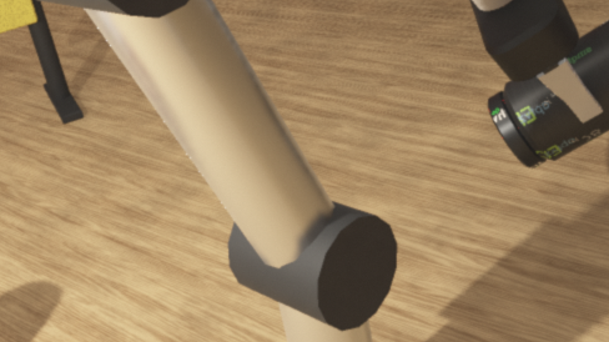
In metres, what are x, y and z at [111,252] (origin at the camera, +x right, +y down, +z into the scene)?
(-0.196, 0.083, 0.934)

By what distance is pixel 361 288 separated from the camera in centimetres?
55.7

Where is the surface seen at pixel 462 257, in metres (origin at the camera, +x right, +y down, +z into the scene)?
(0.137, 0.076, 0.824)

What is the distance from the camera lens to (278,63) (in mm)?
1309

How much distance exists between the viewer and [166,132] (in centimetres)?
116.9

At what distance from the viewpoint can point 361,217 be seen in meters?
0.542

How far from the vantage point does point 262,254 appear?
1.788 feet

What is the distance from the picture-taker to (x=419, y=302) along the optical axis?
2.552 ft

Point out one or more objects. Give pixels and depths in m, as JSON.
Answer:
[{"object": "jar", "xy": [608, 73], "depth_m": 0.727}]

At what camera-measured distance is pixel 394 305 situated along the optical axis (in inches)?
30.72

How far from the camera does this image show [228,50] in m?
0.459
